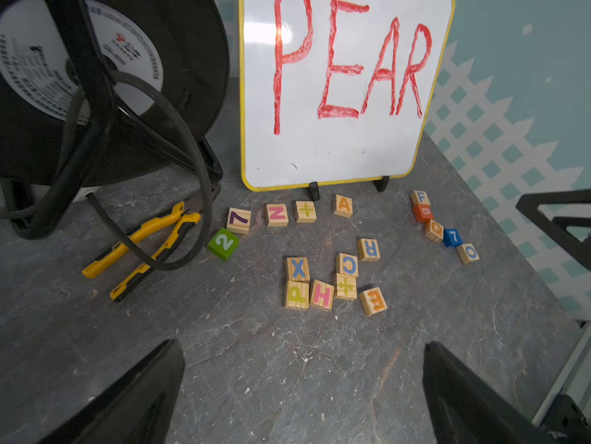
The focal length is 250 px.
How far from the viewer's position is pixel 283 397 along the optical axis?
0.893ft

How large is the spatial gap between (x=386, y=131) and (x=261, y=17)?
25.5 centimetres

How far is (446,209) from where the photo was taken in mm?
511

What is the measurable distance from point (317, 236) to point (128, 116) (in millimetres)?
267

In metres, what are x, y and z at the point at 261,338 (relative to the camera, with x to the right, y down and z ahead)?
(-0.039, 0.127, 0.293)

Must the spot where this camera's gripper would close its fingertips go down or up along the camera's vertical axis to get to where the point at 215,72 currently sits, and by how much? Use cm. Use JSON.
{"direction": "up", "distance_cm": 18.9}

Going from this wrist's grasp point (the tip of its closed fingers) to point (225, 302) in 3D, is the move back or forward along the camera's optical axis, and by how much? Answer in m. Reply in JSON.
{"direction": "forward", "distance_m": 0.203}

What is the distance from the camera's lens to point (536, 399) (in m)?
0.367

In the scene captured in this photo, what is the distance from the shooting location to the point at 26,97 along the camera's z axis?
0.191 meters

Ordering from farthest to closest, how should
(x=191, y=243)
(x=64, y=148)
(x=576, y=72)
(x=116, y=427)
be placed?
(x=576, y=72)
(x=191, y=243)
(x=64, y=148)
(x=116, y=427)

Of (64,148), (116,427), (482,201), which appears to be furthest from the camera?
(482,201)

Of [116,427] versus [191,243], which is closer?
[116,427]

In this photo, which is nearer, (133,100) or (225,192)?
(133,100)

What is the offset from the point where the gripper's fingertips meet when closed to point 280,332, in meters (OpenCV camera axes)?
(-0.020, 0.076, 0.206)

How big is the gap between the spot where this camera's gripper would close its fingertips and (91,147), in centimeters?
22.1

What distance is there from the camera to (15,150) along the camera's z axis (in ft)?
0.688

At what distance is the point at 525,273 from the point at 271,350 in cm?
53.6

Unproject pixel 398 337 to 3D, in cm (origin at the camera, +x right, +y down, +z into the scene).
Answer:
(14.4, 15.1, 34.6)

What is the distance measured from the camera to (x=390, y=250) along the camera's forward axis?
41.3 cm

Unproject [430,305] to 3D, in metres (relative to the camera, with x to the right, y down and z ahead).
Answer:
(0.212, 0.122, 0.386)

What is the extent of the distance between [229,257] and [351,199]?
232mm

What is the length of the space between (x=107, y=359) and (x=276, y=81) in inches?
13.13

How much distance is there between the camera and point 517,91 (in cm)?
49.2

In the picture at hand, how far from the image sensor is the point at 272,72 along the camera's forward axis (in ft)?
0.984

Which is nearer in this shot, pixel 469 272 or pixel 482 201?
pixel 469 272

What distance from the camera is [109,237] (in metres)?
0.294

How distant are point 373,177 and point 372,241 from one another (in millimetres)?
123
